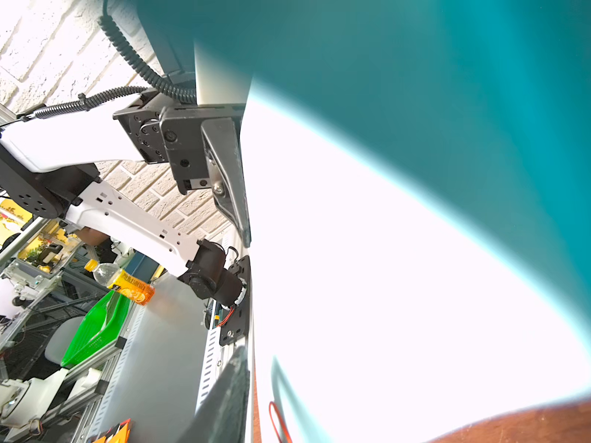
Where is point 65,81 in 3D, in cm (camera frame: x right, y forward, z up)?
(-51.7, 55.8, 29.6)

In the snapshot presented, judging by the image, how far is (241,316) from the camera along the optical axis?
50.9 cm

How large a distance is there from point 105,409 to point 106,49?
2.541 ft

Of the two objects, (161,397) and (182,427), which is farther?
(161,397)

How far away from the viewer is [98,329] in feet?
3.53

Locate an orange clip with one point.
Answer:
(272, 416)

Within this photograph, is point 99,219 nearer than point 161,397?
Yes

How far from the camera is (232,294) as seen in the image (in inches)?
20.67

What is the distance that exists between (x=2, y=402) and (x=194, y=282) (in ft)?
2.37

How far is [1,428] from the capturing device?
68.0cm

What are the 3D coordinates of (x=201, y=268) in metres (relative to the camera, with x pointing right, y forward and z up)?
(-0.177, 0.470, -0.082)

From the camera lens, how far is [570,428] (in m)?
0.20

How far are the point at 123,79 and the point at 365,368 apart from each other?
2.360ft

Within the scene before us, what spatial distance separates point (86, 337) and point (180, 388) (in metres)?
0.89

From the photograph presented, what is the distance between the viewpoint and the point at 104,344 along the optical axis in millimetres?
945

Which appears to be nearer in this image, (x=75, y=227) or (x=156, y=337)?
(x=75, y=227)

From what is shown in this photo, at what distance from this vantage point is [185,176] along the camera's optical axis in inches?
7.35

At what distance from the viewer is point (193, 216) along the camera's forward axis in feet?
2.62
